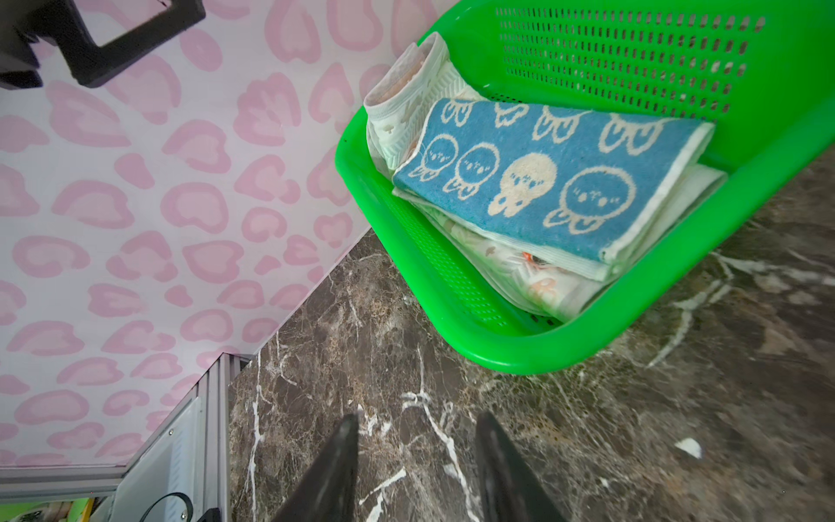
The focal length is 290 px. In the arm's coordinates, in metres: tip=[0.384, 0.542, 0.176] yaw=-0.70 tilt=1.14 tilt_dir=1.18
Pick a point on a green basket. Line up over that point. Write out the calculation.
Green basket: pixel (735, 64)
Spot straight below the gripper: (537, 448)
Error right in the image ≈ 0.181 m
Error up in the image ≈ 0.189 m
Image right, in the arm's axes = (cos(yaw), sin(yaw)) = (cos(-0.70), sin(-0.70)) = (0.765, -0.644)
Image up, in the arm's axes = (-sin(yaw), cos(yaw)) = (0.644, 0.765)
Move = error right × image right + error up × image up = 0.181 × (0.765, -0.644) + 0.189 × (0.644, 0.765) = (0.260, 0.028) m
Goal = tip + move = (0.384, 0.542) + (0.260, 0.028) = (0.644, 0.570) m
Length of the move = √(0.260² + 0.028²) = 0.262 m
Already lined up (within 0.02 m)? 0.262 ≥ 0.02, so no
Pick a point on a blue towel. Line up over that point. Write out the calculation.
Blue towel: pixel (555, 178)
Spot straight below the gripper: (537, 448)
Error right in the image ≈ 0.067 m
Error up in the image ≈ 0.180 m
Image right, in the arm's axes = (cos(yaw), sin(yaw)) = (cos(-0.70), sin(-0.70)) = (0.765, -0.644)
Image up, in the arm's axes = (-sin(yaw), cos(yaw)) = (0.644, 0.765)
Move = error right × image right + error up × image up = 0.067 × (0.765, -0.644) + 0.180 × (0.644, 0.765) = (0.167, 0.095) m
Goal = tip + move = (0.384, 0.542) + (0.167, 0.095) = (0.551, 0.637) m
Length of the move = √(0.167² + 0.095²) = 0.192 m
Already lined up (within 0.02 m)? 0.192 ≥ 0.02, so no
